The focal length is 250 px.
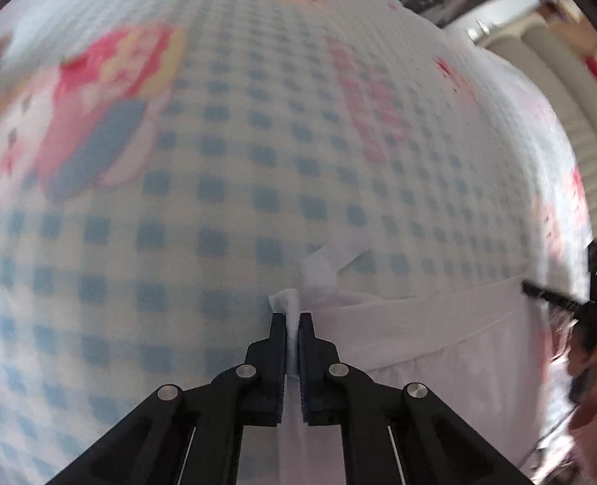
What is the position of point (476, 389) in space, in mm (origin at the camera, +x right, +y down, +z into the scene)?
(146, 116, 141)

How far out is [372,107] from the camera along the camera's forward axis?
18.7cm

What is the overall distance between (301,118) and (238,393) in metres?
0.152

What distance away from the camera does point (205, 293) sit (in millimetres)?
96

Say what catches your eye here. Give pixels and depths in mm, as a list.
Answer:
- blue-and-white checked cartoon bedsheet [212,188]: 112 mm

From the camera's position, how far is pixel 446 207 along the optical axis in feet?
0.587

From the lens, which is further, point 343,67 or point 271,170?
point 343,67

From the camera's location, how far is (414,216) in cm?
15.8

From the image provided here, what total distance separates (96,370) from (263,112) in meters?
0.160

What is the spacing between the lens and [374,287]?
0.418ft

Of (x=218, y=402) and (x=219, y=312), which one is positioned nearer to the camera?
(x=218, y=402)

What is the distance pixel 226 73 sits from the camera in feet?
0.465

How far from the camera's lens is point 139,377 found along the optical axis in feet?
0.241

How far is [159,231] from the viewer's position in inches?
3.78

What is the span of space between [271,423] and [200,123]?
0.142m

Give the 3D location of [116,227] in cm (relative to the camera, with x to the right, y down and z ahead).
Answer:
(-7.8, -0.7, 8.9)

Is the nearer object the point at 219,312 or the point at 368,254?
the point at 219,312
